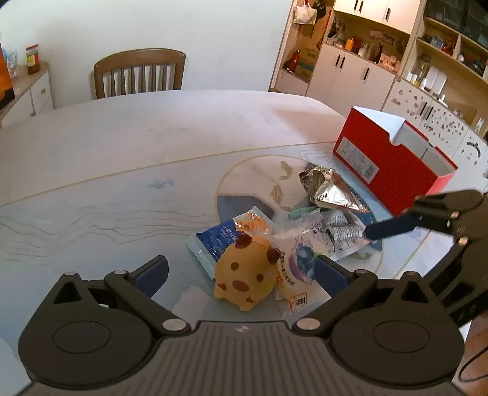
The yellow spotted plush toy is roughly 5 centimeters across.
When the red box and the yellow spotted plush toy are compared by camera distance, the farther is the red box.
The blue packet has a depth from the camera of 23 centimeters.
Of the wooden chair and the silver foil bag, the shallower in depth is the silver foil bag.
